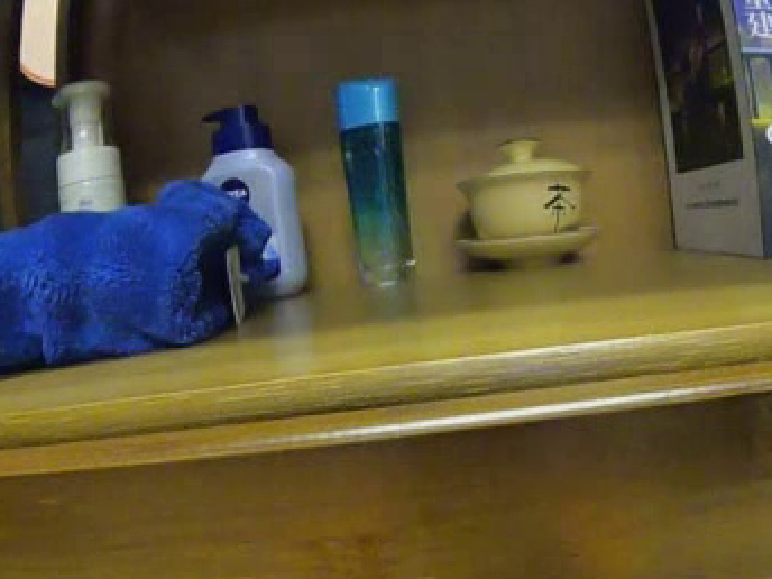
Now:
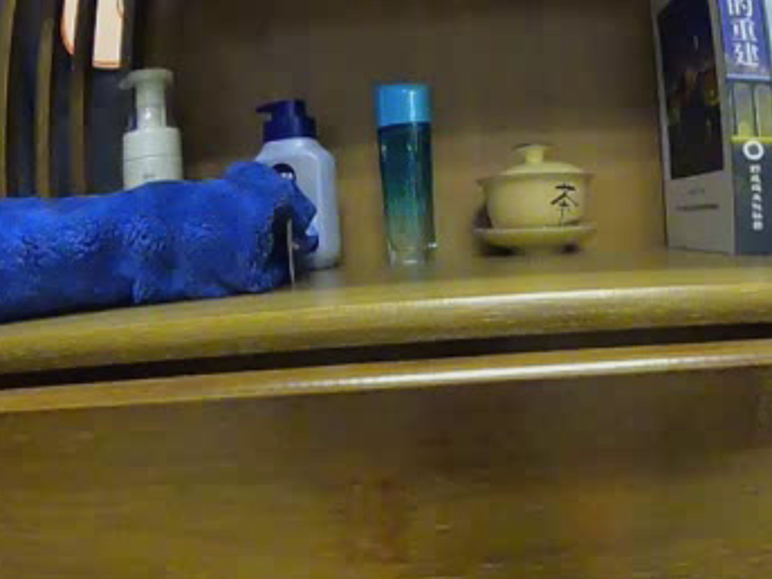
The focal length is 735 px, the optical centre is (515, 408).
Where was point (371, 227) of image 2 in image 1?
[340, 245]
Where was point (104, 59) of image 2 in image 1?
[35, 74]
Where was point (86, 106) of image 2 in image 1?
[12, 129]
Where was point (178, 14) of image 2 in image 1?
[116, 20]
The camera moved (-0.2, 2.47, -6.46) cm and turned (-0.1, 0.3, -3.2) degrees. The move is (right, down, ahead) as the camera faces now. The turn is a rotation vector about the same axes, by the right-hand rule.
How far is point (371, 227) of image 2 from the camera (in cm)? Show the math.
In image 1: (340, 245)
Lens distortion: too large to triangulate
Depth by eye ≈ 54.5 cm
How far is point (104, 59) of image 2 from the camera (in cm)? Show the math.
In image 1: (35, 74)
Lens distortion: too large to triangulate
Depth by eye ≈ 43.7 cm
